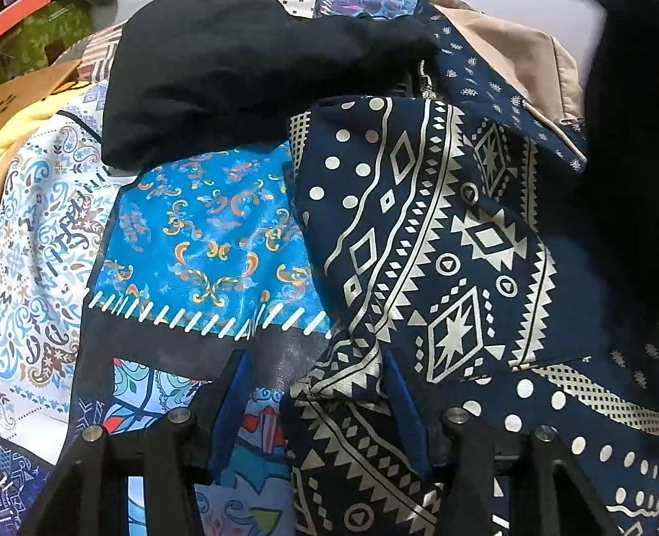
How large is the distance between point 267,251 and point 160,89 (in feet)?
0.462

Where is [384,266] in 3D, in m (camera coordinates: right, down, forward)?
(0.025, -0.001, 0.137)

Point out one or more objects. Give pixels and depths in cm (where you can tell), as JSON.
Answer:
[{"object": "black folded garment", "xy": [238, 76], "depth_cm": 16.9}, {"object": "patchwork bedspread", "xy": [208, 246], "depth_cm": 17.4}, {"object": "patterned navy garment", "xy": [418, 256], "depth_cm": 13.7}, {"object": "dark blurred mass", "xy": [644, 156]}]

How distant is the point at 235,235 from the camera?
182mm

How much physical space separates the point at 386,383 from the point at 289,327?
5.2 centimetres

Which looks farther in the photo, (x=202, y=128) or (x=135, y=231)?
(x=202, y=128)

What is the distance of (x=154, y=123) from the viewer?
0.579ft

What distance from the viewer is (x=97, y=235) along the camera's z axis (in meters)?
0.168

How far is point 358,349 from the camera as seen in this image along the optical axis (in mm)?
119

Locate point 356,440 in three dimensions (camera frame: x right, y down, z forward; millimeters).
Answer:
(10, 63, 101)

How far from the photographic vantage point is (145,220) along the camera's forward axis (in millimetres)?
176

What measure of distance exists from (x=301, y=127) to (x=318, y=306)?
4.25 inches

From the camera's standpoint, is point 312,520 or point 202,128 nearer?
point 312,520

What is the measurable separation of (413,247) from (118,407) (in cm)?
19.3

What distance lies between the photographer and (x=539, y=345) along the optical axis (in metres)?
0.110

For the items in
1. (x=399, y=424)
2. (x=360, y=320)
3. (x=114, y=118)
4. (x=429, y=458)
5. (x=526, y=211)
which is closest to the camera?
(x=429, y=458)

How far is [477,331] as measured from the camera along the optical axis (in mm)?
116

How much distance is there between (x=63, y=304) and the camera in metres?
0.147
